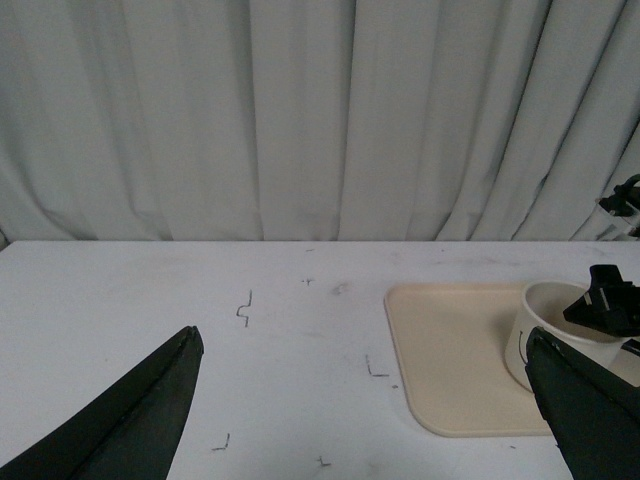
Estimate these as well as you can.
(1) I'm checking: pixel 286,181 further than 50 inches from the camera? Write 1 for yes and 0 for no.
Solution: 0
(2) How much further from the lens than pixel 452,409 is the plate near 450,351? Reply in plain English.
Solution: Along the depth axis, the plate near 450,351 lies beyond pixel 452,409 by 2.6 inches.
(3) Can you tell how far pixel 518,77 is from the camera? Reply in plain English.
Solution: The range from the camera to pixel 518,77 is 19.3 inches.
(4) Estimate the distance from the camera to pixel 257,186. Reply in plain English.
Solution: The distance between the lens and pixel 257,186 is 22.5 inches.
(5) At what distance from the camera does pixel 241,191 appear? Reply in plain English.
Solution: Measured from the camera, pixel 241,191 is 22.7 inches away.
